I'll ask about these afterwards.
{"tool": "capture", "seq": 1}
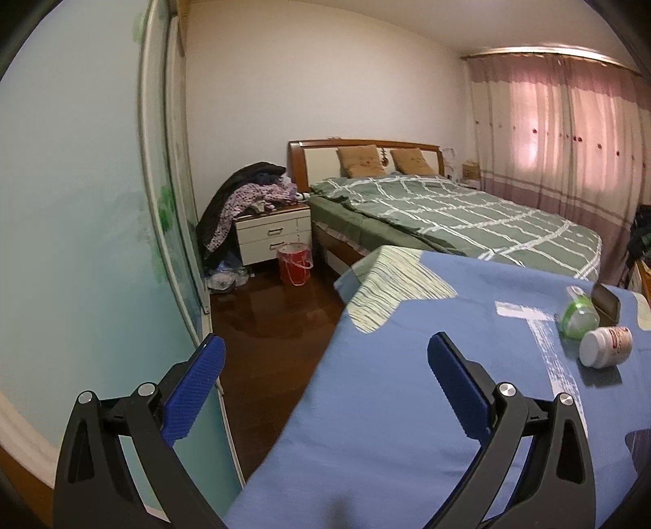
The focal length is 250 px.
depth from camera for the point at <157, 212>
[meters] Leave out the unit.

0.599

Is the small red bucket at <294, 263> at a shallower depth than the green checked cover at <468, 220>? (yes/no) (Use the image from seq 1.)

No

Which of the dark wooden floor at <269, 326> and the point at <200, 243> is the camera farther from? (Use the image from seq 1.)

point at <200, 243>

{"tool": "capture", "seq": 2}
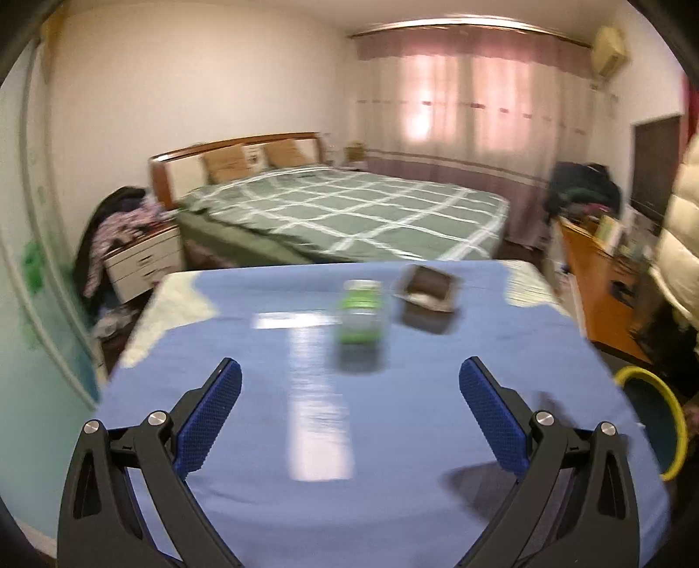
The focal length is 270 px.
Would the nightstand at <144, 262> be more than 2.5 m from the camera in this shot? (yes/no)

No

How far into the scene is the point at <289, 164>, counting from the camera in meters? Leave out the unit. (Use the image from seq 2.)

2.386

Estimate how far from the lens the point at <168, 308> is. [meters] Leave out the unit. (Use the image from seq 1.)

0.598

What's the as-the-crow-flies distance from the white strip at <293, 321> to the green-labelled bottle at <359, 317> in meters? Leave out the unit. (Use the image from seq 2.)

0.096

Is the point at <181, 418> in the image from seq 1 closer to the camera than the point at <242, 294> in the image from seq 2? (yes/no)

Yes

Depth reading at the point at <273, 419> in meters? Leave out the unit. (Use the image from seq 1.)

0.891

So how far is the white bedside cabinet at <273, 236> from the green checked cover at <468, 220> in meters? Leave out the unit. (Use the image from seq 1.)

1.342

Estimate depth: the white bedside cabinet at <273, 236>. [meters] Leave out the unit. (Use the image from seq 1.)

1.830

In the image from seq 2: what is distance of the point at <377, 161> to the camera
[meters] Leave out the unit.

3.148

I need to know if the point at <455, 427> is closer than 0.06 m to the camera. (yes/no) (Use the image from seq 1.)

No

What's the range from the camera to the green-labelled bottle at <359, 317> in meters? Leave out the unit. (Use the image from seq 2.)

0.258

